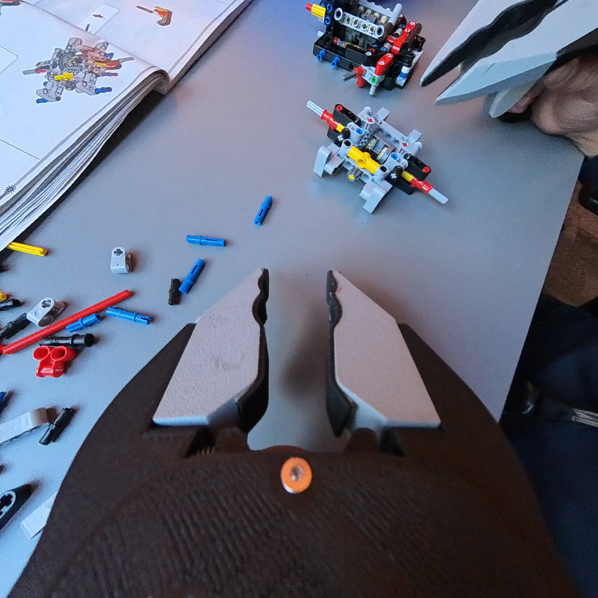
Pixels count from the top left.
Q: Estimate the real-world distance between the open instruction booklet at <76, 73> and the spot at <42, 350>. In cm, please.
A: 20.0 cm
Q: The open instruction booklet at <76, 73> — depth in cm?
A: 18.4 cm
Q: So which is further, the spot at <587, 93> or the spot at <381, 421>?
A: The spot at <587, 93>
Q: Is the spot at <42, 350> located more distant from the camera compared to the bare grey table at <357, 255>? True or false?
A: False
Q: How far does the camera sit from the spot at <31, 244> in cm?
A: 15.7 cm
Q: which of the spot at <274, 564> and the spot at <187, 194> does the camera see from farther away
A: The spot at <187, 194>
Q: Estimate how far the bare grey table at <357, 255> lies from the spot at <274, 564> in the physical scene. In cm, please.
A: 16.8 cm
